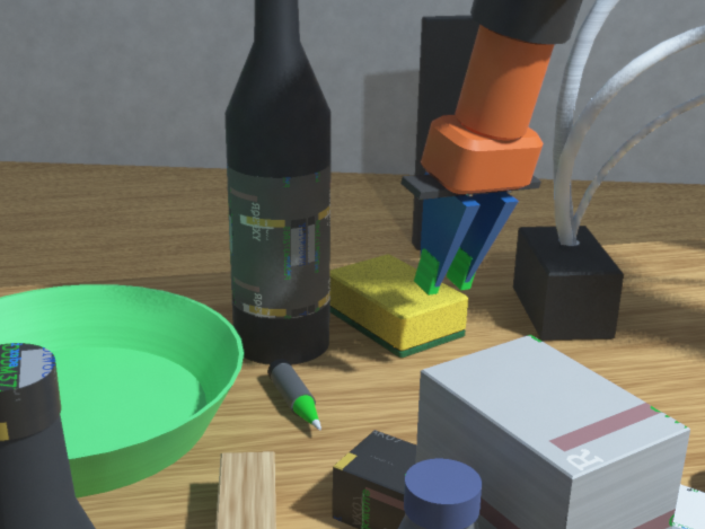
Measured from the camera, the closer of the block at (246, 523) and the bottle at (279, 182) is the block.
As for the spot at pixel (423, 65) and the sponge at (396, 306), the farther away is the spot at pixel (423, 65).
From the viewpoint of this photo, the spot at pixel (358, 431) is 69.9 cm away.
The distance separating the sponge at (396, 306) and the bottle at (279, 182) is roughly 14.4 cm.
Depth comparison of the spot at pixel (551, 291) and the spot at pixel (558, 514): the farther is the spot at pixel (551, 291).
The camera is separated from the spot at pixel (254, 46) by 71.2 cm.
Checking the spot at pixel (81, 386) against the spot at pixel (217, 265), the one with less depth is the spot at pixel (81, 386).
